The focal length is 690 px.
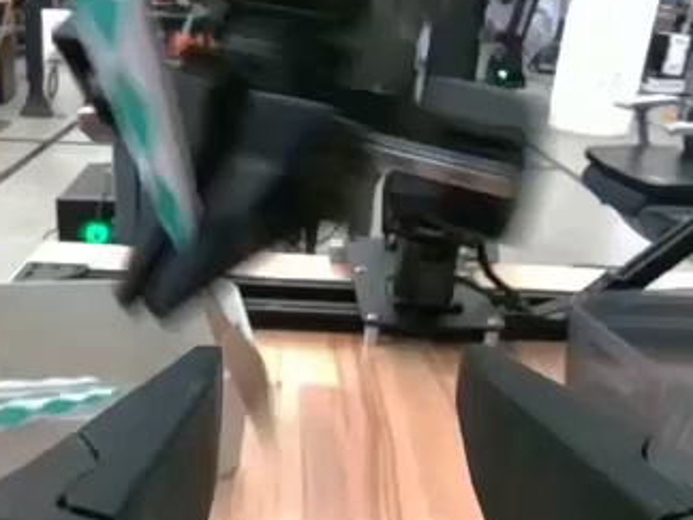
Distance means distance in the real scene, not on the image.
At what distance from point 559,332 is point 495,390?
58.7cm

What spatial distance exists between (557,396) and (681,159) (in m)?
2.828

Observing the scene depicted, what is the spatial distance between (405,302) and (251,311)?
0.141 m

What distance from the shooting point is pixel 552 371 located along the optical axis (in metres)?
0.603

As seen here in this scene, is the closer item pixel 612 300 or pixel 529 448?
pixel 529 448

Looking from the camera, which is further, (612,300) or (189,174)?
(612,300)

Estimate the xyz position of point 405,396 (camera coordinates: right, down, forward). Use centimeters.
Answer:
(4.4, 10.6, 54.4)

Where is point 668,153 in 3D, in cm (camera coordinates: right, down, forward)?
(120.1, -40.2, 270.3)

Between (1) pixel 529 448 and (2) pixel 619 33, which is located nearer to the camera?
(1) pixel 529 448

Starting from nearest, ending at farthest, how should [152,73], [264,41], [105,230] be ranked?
[152,73], [264,41], [105,230]

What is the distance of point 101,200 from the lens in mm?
2063

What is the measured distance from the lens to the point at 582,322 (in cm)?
53.0

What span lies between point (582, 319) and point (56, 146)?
14.496 ft

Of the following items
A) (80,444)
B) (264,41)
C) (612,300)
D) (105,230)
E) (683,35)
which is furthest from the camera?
(683,35)

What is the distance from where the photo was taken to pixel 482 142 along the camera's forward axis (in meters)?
0.224

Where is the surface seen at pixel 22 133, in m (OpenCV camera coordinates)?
(-2.219, -0.864, 4.557)

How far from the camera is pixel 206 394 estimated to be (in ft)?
0.284

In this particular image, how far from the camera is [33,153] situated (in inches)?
165.87

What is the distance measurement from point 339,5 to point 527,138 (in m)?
0.074

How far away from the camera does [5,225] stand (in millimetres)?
3073

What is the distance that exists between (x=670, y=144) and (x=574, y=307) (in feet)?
8.581

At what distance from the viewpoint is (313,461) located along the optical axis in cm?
46.0

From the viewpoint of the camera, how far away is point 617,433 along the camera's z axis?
7.7 cm
